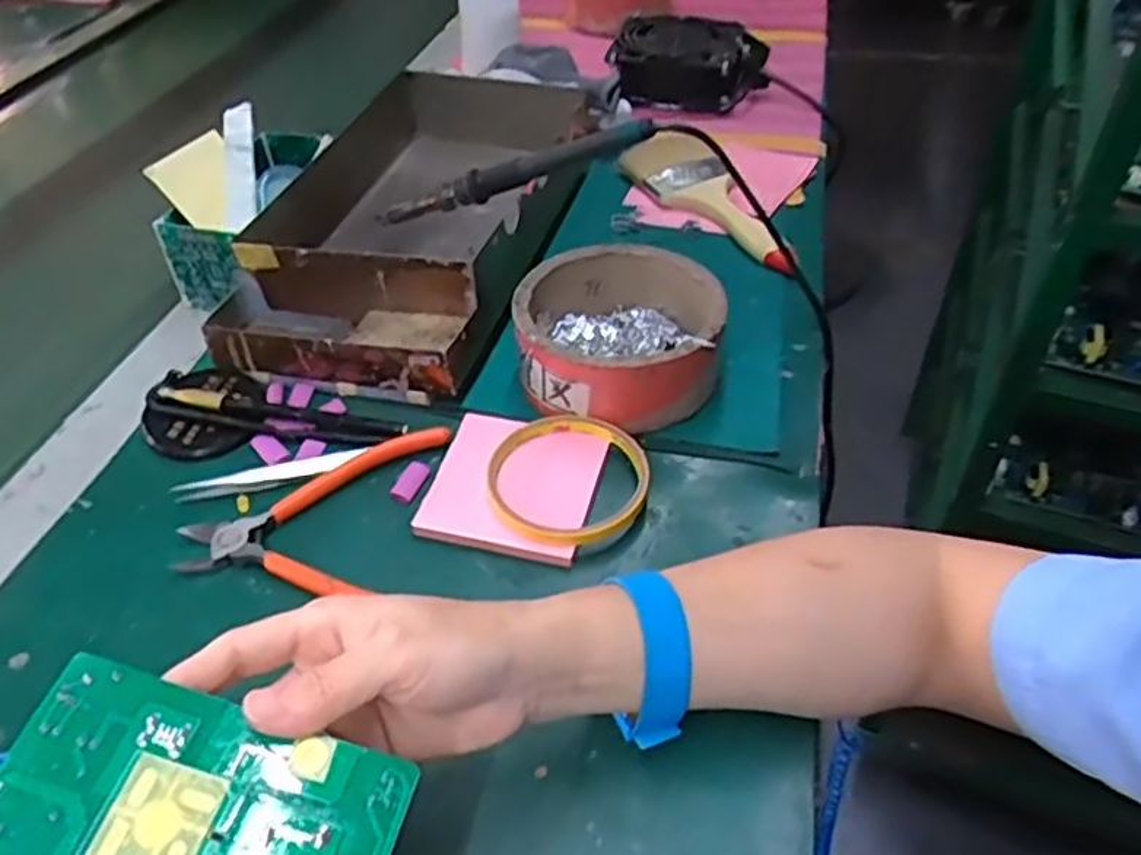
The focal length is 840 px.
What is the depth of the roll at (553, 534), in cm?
44.9
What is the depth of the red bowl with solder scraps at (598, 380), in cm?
50.5
